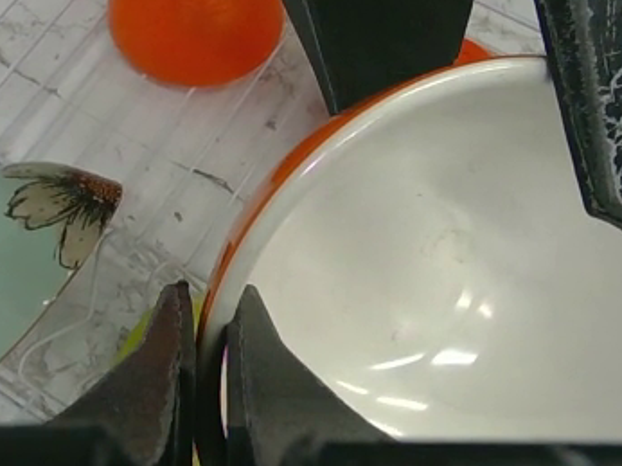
Query: I want to know how far the spot at pixel (340, 423) is from the camera. Measure in mm. Digits only.
Result: 80
Query: Work out how far the spot at pixel (186, 177) is from the camera's viewpoint. Measure in mm. Digits only.
Result: 429
Query: need distance the spot at pixel (337, 317) to the spot at pixel (306, 101)
Measure in mm. Digits only.
Result: 305
Query: Looking at this photo, would you say the spot at pixel (585, 268) is nearer to the camera than the spot at pixel (320, 153)?
Result: No.
Query: At what distance from the camera does the spot at pixel (306, 101) appear (mm)? Digits only.
Result: 456
